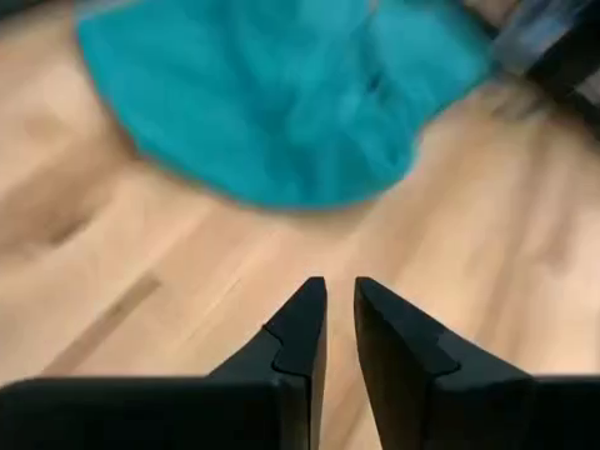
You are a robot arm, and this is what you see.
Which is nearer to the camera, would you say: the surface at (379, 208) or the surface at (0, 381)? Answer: The surface at (0, 381)
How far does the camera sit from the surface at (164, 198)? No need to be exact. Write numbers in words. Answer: Nine inches
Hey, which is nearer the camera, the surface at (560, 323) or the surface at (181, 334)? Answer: The surface at (181, 334)
